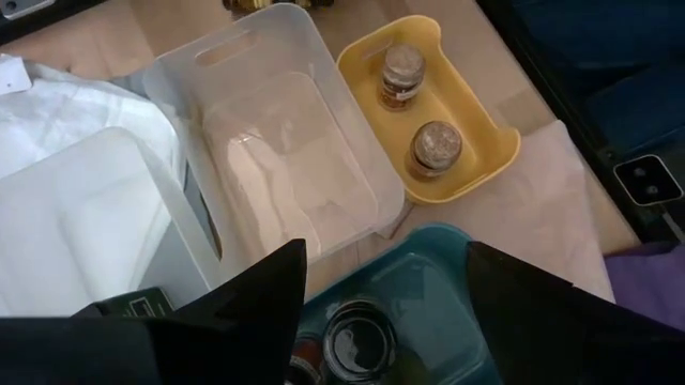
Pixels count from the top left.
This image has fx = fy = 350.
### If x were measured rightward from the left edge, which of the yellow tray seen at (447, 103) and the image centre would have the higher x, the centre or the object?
The object

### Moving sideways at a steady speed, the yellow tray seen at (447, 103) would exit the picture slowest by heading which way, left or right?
Left

